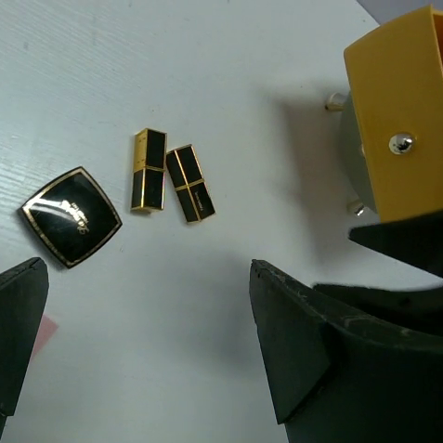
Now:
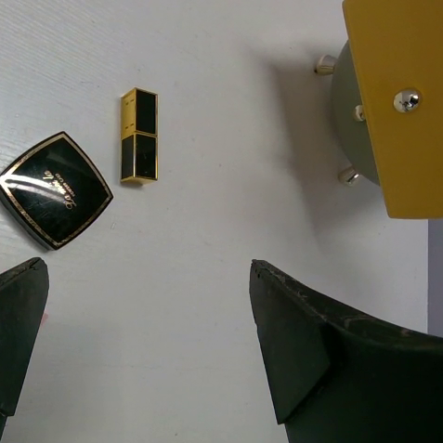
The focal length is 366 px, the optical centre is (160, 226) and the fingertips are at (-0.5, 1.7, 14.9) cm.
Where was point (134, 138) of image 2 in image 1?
[144, 172]
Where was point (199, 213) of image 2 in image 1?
[203, 240]
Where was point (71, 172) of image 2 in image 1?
[86, 201]
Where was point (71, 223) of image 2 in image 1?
[83, 246]
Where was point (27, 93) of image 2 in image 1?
[52, 132]
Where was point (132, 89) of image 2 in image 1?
[144, 129]
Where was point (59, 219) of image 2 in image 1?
[73, 242]
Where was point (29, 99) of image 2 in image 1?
[54, 138]
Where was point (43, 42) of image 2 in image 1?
[68, 88]
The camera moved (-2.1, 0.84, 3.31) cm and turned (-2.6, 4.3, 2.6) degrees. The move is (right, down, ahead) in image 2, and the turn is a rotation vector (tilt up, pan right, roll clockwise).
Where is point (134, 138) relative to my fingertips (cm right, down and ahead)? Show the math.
Match in image 1: (144, 172)
Lens distortion: small
With the camera's turn undone = (144, 172) rotated by (2.6, -4.3, -2.6) degrees = (113, 156)
Shift in x = 113 − 134 = -21 px
Pixels from centre = 113 − 160 = -47 px
Depth = (focal length × move right − pixels from centre × move ahead) / shift = (366 × (-2.1) − (-47) × 3.31) / (-21) = (-768.6 − (-155.57)) / (-21) = -613.03 / (-21) = 29.2 cm
Right of the camera = (x − centre x) × depth / focal length = (134 − 160) × 29.2 / 366 = -2.1 cm
Down from the camera = (y − centre y) × depth / focal length = (138 − 226) × 29.2 / 366 = -7.0 cm
Offset = (right, down, depth) − fingertips = (-2.1, -7.0, 29.2) − (-0.5, 1.7, 14.9) = (-1.6, -8.7, 14.3) cm
Between the fingers? no
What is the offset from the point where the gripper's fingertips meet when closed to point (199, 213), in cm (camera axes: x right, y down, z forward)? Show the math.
Match in image 1: (203, 240)
Lens distortion: small
With the camera's turn undone = (203, 240) rotated by (2.6, -4.3, -2.6) degrees = (176, 222)
Shift in x = 176 − 199 = -23 px
Pixels from centre = 176 − 160 = 16 px
Depth = (focal length × move right − pixels from centre × move ahead) / shift = (366 × (-2.1) − 16 × 3.31) / (-23) = (-768.6 − 52.96) / (-23) = -821.56 / (-23) = 35.7 cm
Right of the camera = (x − centre x) × depth / focal length = (199 − 160) × 35.7 / 366 = 3.8 cm
Down from the camera = (y − centre y) × depth / focal length = (213 − 226) × 35.7 / 366 = -1.3 cm
Offset = (right, down, depth) − fingertips = (3.8, -1.3, 35.7) − (-0.5, 1.7, 14.9) = (4.3, -3.0, 20.8) cm
Between the fingers? no
